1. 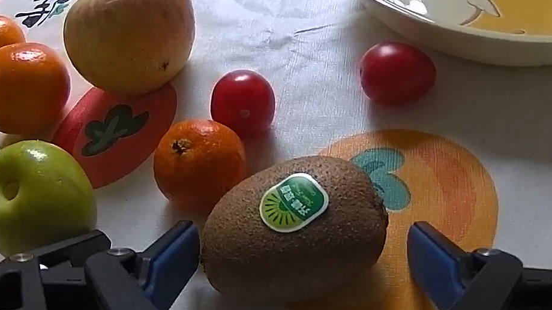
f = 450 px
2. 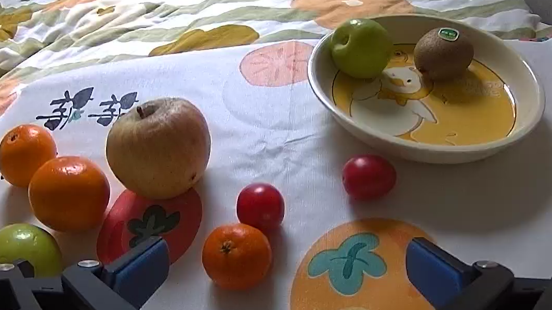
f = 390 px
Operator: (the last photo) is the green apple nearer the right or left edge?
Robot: right
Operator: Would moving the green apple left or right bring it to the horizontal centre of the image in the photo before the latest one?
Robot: right
